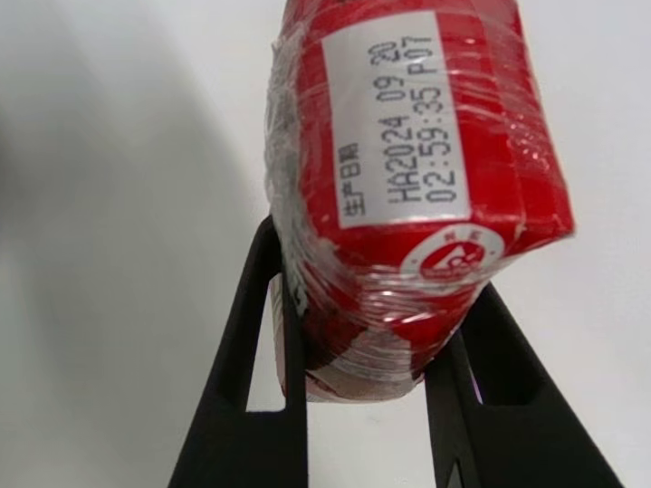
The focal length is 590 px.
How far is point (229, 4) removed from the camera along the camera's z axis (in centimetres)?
33.8

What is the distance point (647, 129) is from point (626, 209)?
0.179 ft

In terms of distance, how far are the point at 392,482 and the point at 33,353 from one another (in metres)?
0.167

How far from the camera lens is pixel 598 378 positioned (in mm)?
270

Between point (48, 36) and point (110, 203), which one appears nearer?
point (110, 203)

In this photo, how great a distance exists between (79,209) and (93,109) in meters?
0.058

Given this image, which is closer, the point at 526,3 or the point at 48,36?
the point at 48,36

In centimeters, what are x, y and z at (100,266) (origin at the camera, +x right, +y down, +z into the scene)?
(-10.6, 1.1, 27.3)

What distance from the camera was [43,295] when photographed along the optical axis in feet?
0.871

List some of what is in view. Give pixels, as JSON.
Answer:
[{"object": "milk", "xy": [416, 147]}]

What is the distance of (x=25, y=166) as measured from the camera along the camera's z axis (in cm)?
28.9

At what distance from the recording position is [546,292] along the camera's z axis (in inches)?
11.21

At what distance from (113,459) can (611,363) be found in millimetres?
228

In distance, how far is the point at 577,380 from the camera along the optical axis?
269 millimetres

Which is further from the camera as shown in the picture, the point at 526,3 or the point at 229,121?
the point at 526,3

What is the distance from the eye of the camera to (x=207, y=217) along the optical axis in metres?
0.286

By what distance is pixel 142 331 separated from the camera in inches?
10.35

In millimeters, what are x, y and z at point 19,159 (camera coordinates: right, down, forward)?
(-154, -42, 290)
